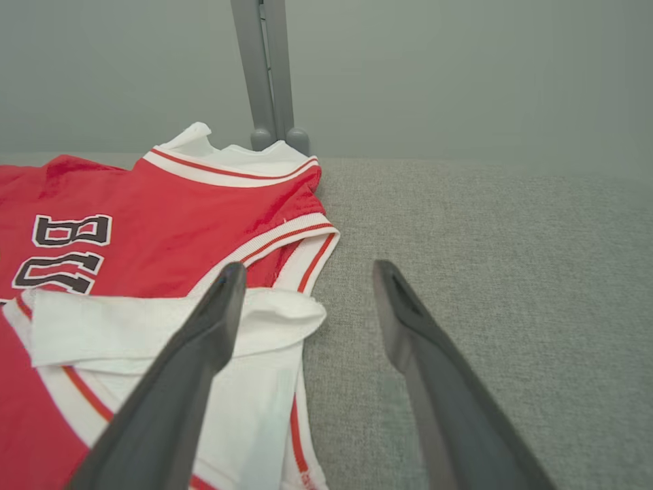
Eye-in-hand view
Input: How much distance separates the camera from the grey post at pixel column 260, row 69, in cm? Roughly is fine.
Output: 50
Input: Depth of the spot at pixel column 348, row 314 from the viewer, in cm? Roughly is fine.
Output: 17
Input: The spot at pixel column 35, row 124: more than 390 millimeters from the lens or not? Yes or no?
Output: yes
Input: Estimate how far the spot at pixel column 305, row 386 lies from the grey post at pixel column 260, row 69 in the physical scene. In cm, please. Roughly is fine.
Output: 49
